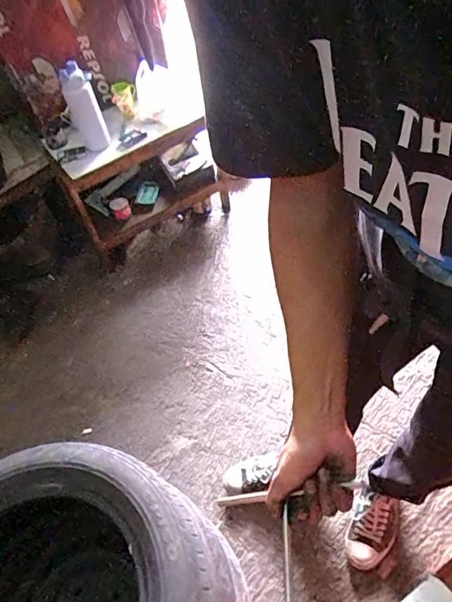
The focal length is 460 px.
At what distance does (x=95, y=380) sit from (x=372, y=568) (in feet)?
3.219

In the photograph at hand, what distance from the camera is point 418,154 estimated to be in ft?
0.867

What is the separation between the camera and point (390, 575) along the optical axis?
108.7cm

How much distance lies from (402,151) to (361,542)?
1.094 metres

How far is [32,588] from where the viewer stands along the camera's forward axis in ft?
2.783

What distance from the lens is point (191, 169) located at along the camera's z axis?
1.895 meters

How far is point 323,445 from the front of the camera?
0.502m

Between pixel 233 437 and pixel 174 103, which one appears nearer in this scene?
pixel 233 437

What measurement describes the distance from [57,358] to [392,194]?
1.476 metres

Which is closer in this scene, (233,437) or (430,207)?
(430,207)

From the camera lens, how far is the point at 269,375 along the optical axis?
1467 millimetres

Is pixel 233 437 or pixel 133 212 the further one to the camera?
pixel 133 212

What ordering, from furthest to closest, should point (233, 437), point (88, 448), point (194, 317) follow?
1. point (194, 317)
2. point (233, 437)
3. point (88, 448)

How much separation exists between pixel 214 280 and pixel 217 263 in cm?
9.1

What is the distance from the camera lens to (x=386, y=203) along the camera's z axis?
0.329 meters

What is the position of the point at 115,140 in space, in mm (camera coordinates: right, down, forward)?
(-378, -549, 1567)

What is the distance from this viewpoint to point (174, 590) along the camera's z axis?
25.82 inches

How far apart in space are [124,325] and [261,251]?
625 millimetres

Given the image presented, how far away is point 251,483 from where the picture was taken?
3.993 ft

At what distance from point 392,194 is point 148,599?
0.667 meters

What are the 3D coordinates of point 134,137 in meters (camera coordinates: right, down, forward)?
(-0.321, -0.575, 1.616)

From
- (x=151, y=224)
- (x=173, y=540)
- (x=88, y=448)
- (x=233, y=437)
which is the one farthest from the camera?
(x=151, y=224)

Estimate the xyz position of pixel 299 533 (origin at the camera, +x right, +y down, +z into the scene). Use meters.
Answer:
(0.185, 0.587, 1.157)
